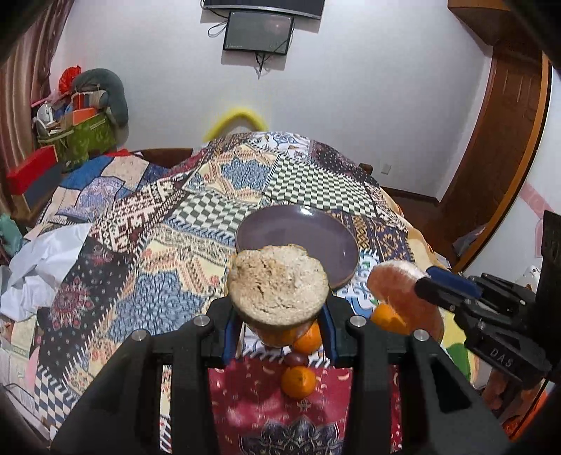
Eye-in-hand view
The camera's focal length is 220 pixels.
the surface at (403, 246) z distance from camera - 405 mm.
measured depth of the surface at (160, 259) - 256 mm.
range to the surface at (152, 146) - 1333 mm.
farther of the surface at (450, 151) and the surface at (304, 91) - The surface at (450, 151).
proximity winner the surface at (312, 386) vs the surface at (129, 167) - The surface at (312, 386).
